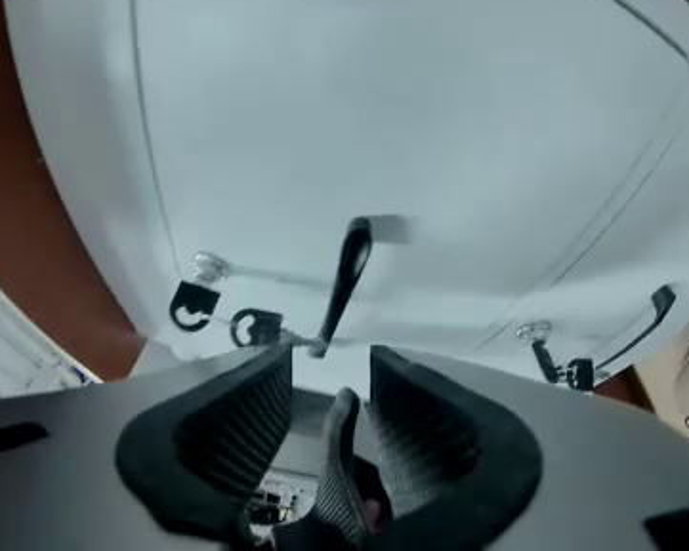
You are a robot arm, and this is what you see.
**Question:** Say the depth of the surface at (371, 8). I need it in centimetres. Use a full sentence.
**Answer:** The surface at (371, 8) appears at a camera distance of 5.1 centimetres.

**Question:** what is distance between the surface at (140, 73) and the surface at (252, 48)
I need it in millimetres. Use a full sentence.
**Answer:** The real-world distance between the surface at (140, 73) and the surface at (252, 48) is approximately 44 millimetres.

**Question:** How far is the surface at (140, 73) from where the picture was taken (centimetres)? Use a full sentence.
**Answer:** The surface at (140, 73) has a depth from the camera of 6.6 centimetres.

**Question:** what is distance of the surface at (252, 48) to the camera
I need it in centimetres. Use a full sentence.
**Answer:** In camera coordinates, the surface at (252, 48) has a depth of 6.0 centimetres.

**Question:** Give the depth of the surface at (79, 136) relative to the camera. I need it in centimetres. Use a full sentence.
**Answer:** Looking through the camera, the surface at (79, 136) is about 8.7 centimetres away.

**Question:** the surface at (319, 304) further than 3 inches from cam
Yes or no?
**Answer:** yes

